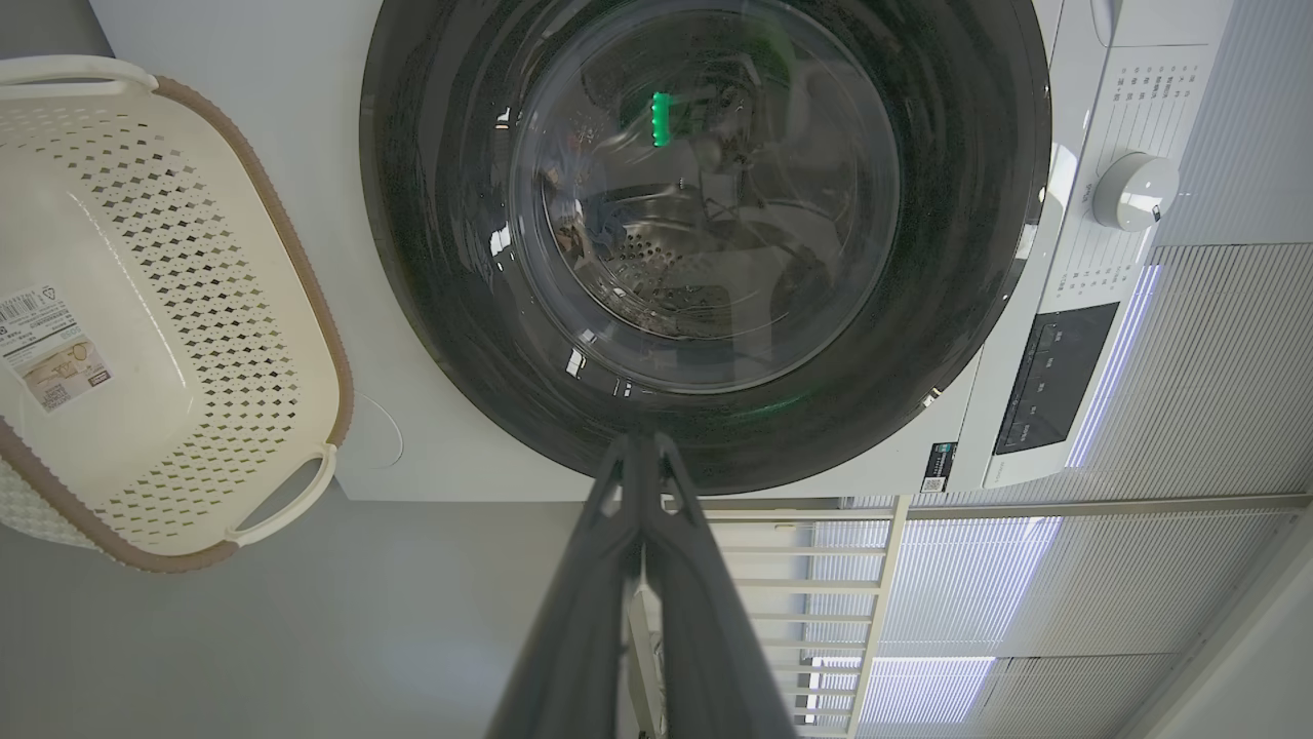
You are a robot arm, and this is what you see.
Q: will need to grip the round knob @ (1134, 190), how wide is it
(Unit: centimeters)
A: A grasp on the round knob @ (1134, 190) requires a jaw opening of about 4.7 centimeters.
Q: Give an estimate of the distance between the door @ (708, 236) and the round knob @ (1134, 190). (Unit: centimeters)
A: The distance of the door @ (708, 236) from the round knob @ (1134, 190) is about 28.6 centimeters.
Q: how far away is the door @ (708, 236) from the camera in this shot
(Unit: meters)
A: From where the picture was taken, the door @ (708, 236) is about 0.414 meters away.
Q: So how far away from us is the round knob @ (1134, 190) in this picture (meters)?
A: Along the camera's viewing axis, the round knob @ (1134, 190) is 0.310 meters out.
